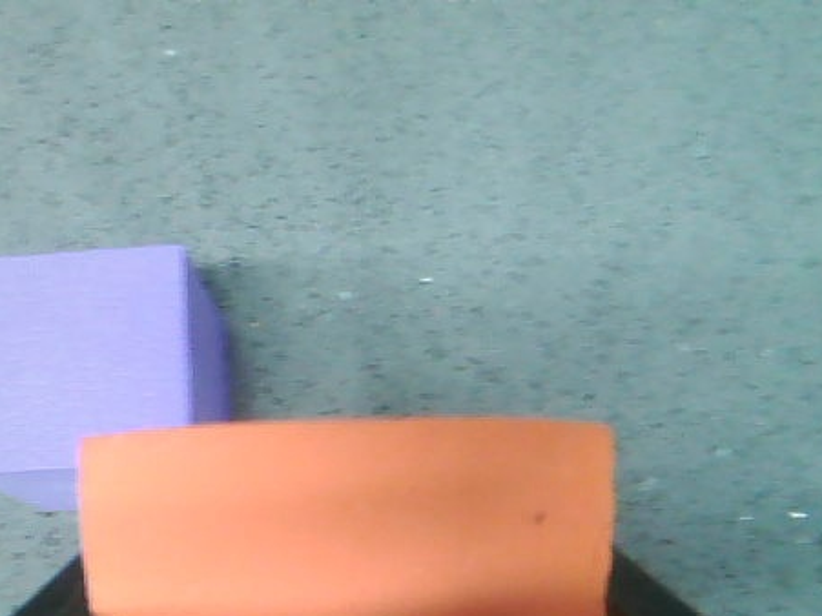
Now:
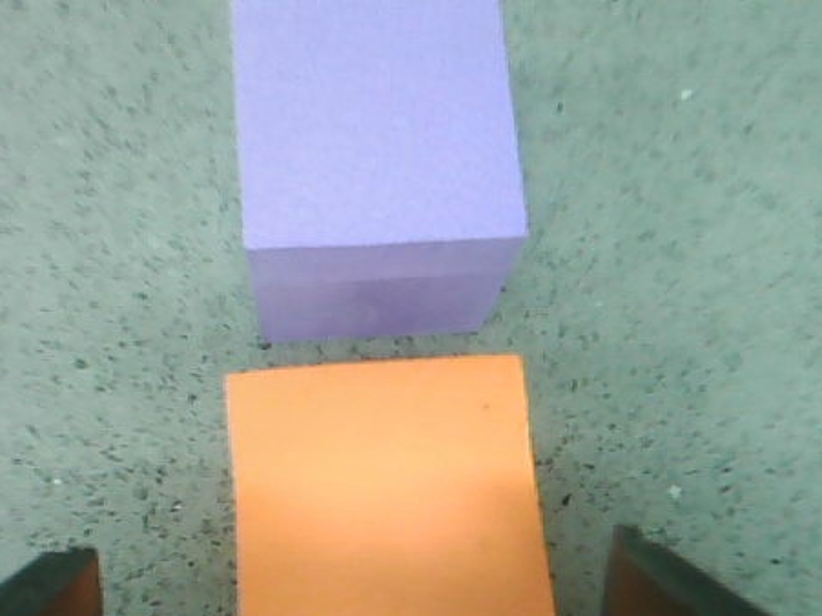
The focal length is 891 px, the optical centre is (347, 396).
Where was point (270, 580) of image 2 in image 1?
out of view
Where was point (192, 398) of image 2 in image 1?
out of view
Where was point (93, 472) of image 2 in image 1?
out of view
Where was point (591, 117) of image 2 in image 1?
[340, 304]
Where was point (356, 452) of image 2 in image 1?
out of view
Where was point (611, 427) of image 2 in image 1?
hidden
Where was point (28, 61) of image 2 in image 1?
out of view
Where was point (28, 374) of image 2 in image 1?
out of view
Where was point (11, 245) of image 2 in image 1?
out of view
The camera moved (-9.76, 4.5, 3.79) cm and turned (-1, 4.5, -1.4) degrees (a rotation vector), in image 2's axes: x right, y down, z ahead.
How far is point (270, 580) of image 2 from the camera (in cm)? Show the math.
In image 1: out of view, so can't triangulate
Estimated depth ≈ 17.0 cm
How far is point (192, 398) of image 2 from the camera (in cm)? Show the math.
In image 1: out of view, so can't triangulate
Estimated depth ≈ 24.0 cm
